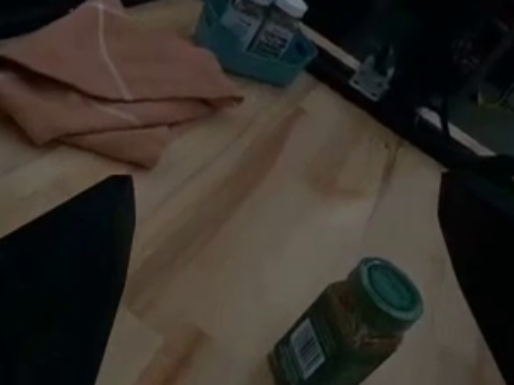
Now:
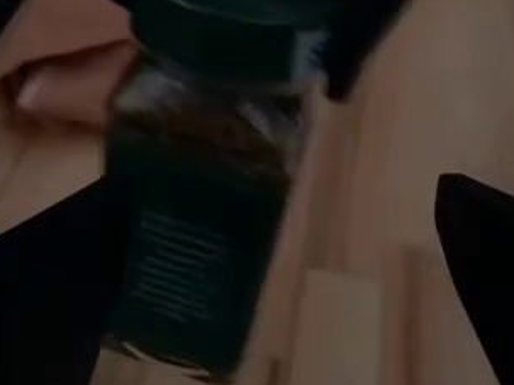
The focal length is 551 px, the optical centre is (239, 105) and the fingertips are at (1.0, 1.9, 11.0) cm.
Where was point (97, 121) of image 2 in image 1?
[29, 130]
